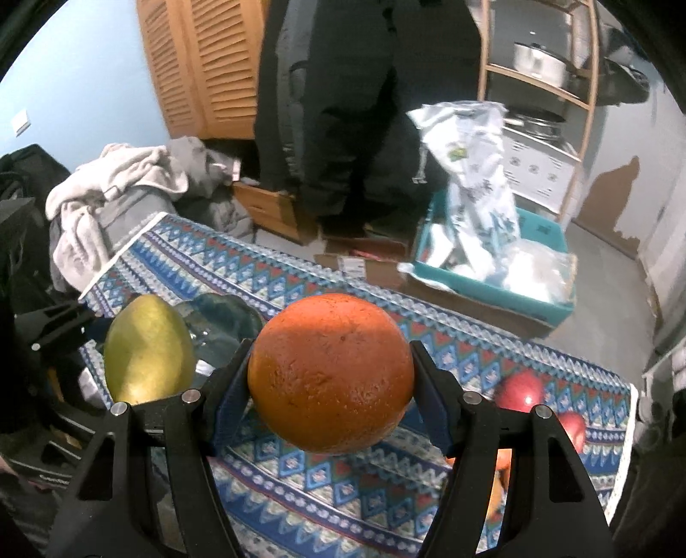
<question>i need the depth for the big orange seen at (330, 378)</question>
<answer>7.9 centimetres</answer>
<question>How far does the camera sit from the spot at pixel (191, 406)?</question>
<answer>6.6 centimetres</answer>
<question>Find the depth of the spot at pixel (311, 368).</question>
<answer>8.1 centimetres</answer>
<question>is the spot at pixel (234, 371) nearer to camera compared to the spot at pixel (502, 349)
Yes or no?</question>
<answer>Yes</answer>
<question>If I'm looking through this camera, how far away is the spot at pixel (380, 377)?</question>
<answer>8.1 centimetres</answer>
